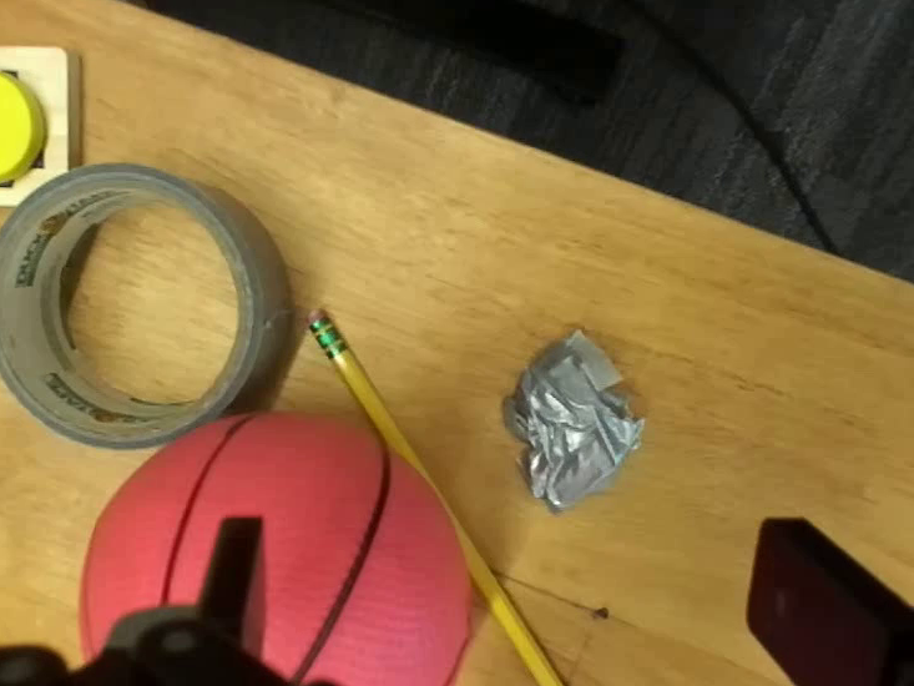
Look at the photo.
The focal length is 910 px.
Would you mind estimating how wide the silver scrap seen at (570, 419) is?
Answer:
Approx. 3.7 cm.
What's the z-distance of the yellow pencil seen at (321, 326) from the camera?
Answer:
Approx. 32.2 cm.
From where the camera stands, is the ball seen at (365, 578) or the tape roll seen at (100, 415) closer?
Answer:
The ball.
